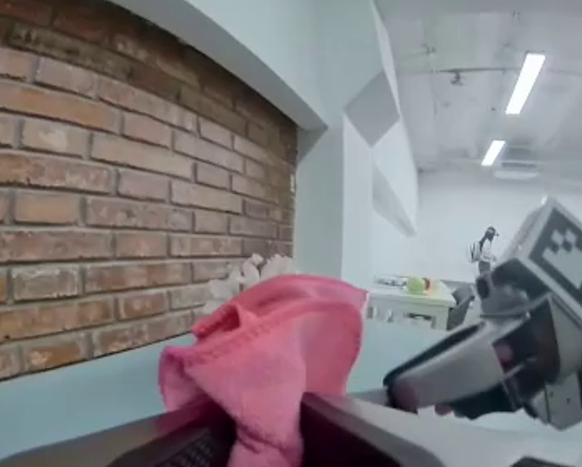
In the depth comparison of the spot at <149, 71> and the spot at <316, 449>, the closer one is the spot at <316, 449>.
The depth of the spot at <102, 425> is 0.18m.
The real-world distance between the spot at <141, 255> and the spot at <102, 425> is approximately 0.31m.
